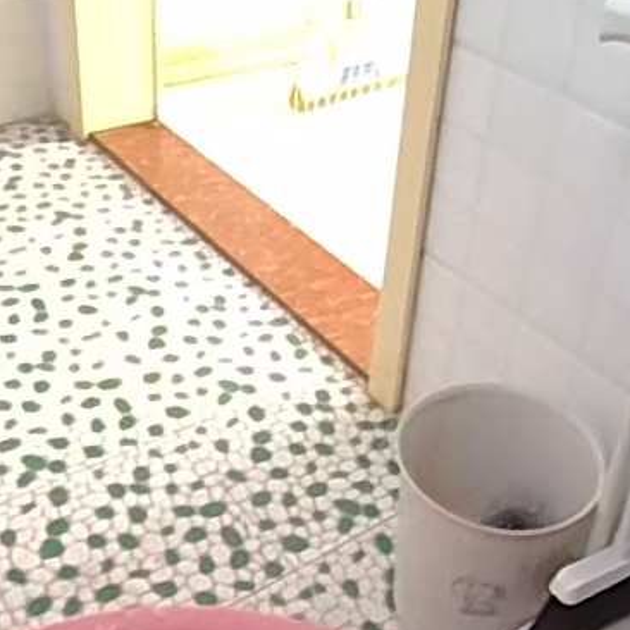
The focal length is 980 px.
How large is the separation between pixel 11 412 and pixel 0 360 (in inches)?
4.82

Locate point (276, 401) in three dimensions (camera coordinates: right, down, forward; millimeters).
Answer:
(-55, 126, 1459)

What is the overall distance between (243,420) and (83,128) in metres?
0.937

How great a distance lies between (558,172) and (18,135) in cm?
137.6

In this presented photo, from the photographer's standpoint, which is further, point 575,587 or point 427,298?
point 427,298

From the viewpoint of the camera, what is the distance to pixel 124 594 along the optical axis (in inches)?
46.54

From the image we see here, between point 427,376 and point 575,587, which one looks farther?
point 427,376

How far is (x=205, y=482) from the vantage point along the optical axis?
4.360 ft

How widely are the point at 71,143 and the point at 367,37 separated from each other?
69.6cm

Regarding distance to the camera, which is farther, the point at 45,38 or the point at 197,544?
the point at 45,38

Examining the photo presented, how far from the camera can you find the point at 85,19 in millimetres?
1975

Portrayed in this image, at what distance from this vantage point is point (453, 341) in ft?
4.321

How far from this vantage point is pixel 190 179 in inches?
77.64

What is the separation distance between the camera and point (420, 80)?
1.177 meters

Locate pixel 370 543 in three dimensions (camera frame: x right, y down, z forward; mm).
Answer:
(72, 286, 1253)

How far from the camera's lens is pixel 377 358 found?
1446mm

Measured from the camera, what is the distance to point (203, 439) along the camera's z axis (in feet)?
4.575

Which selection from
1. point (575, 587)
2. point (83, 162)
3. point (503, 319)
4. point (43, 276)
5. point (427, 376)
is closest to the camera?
point (575, 587)

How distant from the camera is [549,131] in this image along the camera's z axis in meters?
1.062

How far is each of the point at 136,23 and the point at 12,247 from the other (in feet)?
1.824

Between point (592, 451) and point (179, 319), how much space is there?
0.759 m

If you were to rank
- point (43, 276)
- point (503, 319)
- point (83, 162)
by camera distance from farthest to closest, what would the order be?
point (83, 162) → point (43, 276) → point (503, 319)

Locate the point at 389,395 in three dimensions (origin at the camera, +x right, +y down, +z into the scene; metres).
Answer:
(0.111, 0.117, 1.446)
